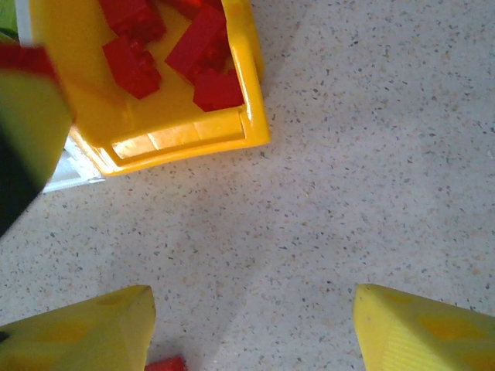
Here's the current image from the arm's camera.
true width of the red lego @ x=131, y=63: 3.1 cm.
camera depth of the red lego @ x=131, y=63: 20.9 cm.
